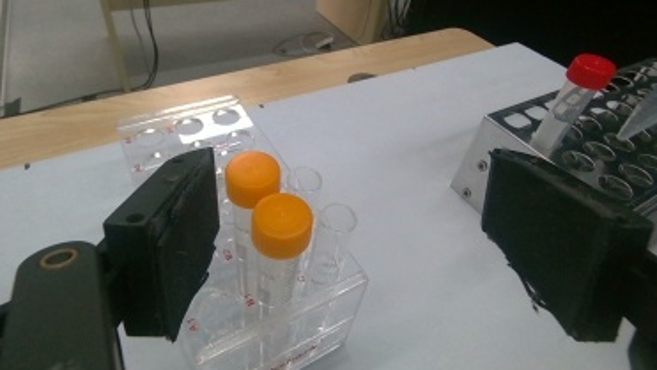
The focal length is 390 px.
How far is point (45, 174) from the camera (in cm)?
29.2
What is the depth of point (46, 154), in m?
0.334
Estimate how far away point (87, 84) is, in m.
1.571
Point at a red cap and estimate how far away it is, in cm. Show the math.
Pixel: (592, 69)
Edges: (583, 87), (598, 57)
Size in the image = √((598 − 583)² + (87 − 57)²) = 34 px
Physical size ≈ 1.8 cm
Distance = focal length × physical size ÷ size in the image = 390 × 1.8 ÷ 34 = 20.6 cm
